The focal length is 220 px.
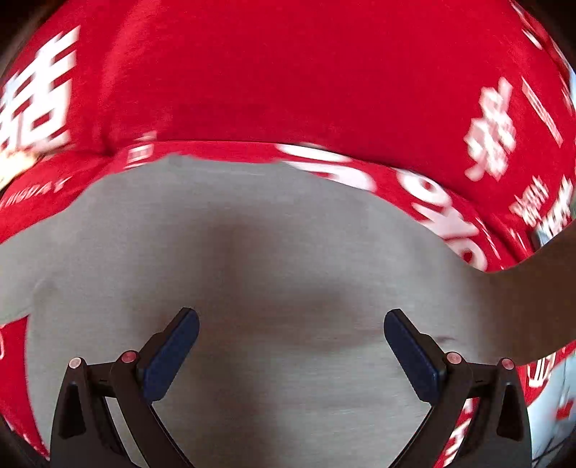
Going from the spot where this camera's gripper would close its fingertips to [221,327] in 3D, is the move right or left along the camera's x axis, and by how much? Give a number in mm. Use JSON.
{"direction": "left", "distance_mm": 47}

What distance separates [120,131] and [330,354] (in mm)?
378

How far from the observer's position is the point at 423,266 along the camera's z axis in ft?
0.666

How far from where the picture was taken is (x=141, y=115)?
210 millimetres

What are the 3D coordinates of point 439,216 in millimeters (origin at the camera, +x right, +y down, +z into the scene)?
(230, -44, 282)

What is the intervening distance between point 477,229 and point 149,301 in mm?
496

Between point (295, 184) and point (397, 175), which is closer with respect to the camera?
point (295, 184)

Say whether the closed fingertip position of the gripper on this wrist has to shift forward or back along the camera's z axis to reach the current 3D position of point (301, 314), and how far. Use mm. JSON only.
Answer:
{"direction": "forward", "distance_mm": 29}

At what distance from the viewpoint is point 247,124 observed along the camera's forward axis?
245mm

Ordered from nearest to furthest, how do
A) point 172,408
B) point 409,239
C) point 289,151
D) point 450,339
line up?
1. point 172,408
2. point 450,339
3. point 409,239
4. point 289,151

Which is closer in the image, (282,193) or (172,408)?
(172,408)

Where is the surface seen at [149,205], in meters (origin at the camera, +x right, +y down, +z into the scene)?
(-0.141, -0.040, 0.191)

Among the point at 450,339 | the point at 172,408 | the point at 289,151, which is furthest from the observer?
the point at 289,151

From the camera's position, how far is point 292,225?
206 mm

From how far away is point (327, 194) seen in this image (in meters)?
0.237

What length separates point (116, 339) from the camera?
117 millimetres

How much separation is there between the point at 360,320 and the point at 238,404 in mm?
110

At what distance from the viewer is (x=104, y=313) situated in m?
0.124

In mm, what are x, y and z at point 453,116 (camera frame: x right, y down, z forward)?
(235, -185, 212)

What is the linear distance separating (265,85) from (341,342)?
0.264m

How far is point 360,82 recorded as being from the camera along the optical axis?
19.7 centimetres

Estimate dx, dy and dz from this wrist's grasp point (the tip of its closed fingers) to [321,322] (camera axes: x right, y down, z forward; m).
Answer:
(0.025, 0.023, 0.028)

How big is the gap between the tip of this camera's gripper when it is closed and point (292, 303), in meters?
0.035

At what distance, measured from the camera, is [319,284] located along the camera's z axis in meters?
0.176

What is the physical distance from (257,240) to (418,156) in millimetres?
276

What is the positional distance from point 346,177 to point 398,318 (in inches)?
8.66

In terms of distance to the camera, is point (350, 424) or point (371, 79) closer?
point (350, 424)
